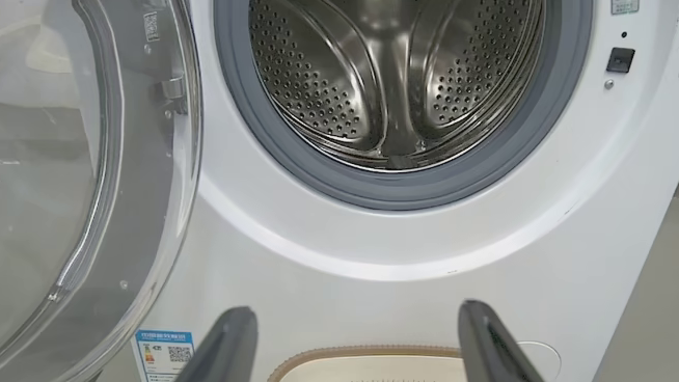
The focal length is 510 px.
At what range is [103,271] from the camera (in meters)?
0.321

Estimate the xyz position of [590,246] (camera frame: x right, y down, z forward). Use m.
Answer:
(0.260, 0.058, 0.513)

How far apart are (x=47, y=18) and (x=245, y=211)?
0.253 meters

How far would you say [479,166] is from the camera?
0.496m

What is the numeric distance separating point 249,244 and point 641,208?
0.391 meters

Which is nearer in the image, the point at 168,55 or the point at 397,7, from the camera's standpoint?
the point at 168,55

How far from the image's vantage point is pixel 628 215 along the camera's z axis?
497mm

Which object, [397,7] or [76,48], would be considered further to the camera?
[397,7]

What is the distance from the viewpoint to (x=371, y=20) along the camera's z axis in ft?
2.357

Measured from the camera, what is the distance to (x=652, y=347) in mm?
752

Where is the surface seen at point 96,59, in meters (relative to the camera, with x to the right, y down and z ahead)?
(-0.144, -0.077, 0.318)

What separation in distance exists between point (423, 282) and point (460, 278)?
0.040m

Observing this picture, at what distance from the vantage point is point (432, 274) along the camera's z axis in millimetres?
534

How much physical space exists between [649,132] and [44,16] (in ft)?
1.567

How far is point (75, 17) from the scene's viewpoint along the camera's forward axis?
306mm

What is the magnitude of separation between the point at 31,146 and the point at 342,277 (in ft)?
1.020

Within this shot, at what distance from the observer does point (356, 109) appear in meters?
0.759

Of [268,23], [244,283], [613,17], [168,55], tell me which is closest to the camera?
[168,55]

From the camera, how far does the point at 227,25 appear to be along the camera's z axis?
16.95 inches

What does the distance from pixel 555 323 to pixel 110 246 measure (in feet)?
1.537

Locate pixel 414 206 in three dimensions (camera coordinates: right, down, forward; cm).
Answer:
(7.7, 1.7, 51.7)

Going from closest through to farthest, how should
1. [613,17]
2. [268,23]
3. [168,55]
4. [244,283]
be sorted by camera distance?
[168,55]
[613,17]
[244,283]
[268,23]

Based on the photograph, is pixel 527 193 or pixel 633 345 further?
pixel 633 345
